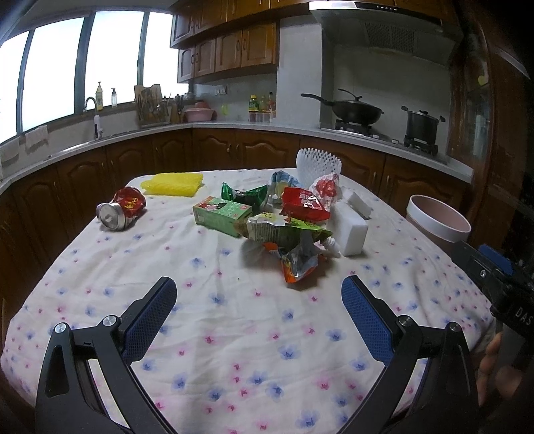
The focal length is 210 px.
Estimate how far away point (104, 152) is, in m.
0.975
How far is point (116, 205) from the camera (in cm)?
28.9
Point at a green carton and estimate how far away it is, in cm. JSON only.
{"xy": [222, 215], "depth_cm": 30.3}
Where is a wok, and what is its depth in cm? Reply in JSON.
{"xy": [357, 112], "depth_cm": 96.5}
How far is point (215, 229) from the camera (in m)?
0.323
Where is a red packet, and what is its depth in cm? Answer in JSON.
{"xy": [302, 204], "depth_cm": 30.9}
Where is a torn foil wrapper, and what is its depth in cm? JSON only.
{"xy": [298, 264], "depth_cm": 22.4}
